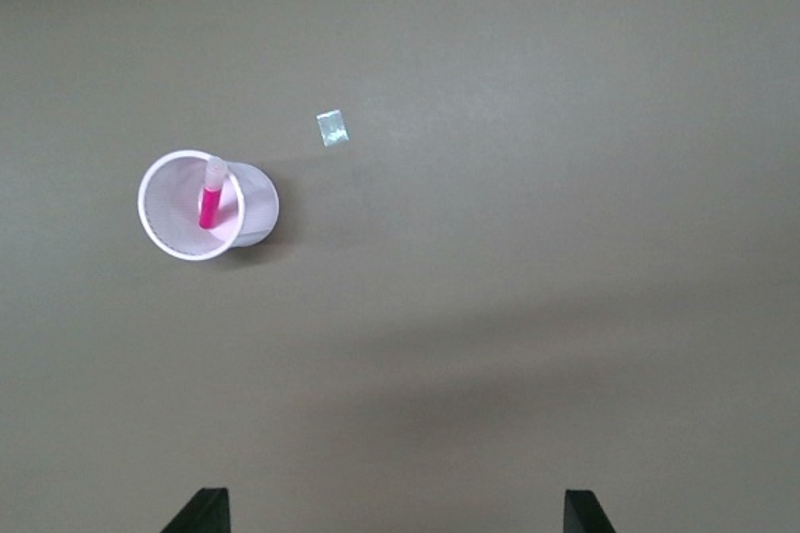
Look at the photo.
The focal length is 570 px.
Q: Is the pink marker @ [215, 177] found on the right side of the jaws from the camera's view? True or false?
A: false
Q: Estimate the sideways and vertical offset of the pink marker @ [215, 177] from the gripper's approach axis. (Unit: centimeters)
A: It's 16.7 cm left and 12.4 cm up.
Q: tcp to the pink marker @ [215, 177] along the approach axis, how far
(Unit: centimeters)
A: Around 30.1 cm forward.
